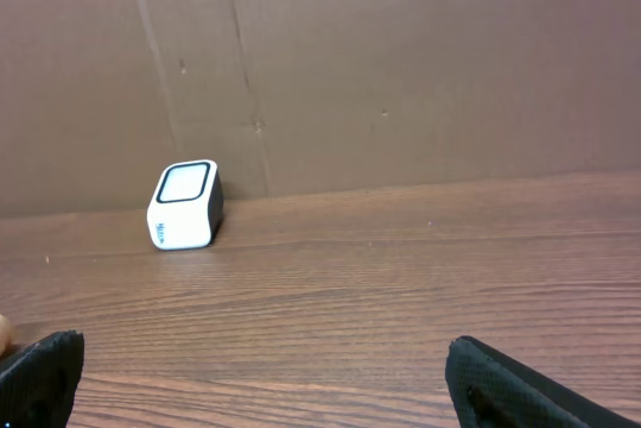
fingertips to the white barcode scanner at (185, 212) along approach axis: 40 centimetres
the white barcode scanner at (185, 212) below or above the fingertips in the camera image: above
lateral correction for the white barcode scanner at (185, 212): left
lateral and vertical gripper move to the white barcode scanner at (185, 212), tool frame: 11 centimetres left; 14 centimetres down
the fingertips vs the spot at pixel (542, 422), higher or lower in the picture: higher
